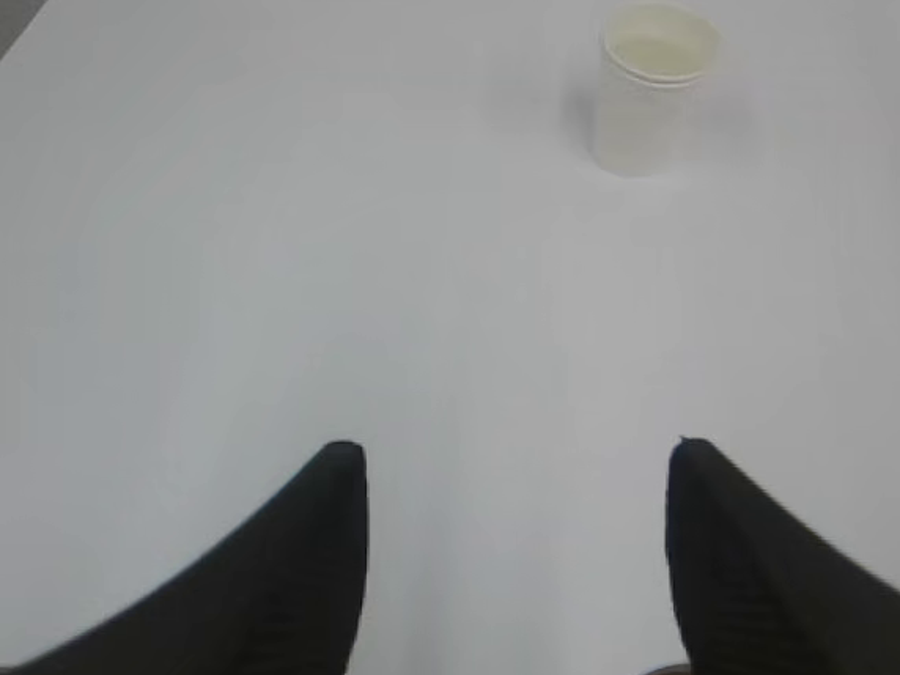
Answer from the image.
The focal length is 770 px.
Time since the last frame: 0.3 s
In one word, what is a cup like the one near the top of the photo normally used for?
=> Drinking
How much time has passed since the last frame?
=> 0.3 s have passed since the last frame.
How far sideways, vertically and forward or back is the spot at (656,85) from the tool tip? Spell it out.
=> Right by eighty millimetres; up by twenty-seven millimetres; forward by three hundred forty-two millimetres.
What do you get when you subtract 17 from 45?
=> Subtracting 17 from 45 gives 28.
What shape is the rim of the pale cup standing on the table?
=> Round, like a circle
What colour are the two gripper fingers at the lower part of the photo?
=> The gripper fingers are black.
